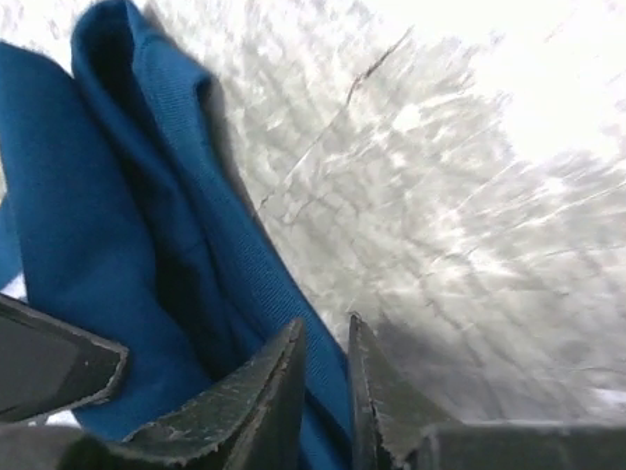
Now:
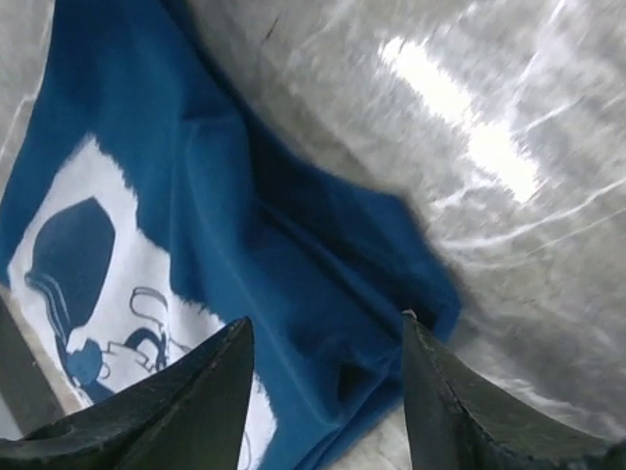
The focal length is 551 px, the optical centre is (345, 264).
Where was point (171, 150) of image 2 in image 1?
moved
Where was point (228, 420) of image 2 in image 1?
on the gripper
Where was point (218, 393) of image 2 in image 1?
on the gripper
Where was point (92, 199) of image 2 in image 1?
hidden
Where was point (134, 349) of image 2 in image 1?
hidden
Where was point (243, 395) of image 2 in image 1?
on the gripper
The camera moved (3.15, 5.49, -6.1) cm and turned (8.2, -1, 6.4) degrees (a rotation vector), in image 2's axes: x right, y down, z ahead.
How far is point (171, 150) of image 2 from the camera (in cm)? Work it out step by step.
In image 1: it moved, so can't triangulate
Estimated depth: about 20.0 cm
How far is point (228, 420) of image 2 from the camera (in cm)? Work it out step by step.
In image 1: it moves with the camera, so can't triangulate
Estimated depth: about 11.9 cm
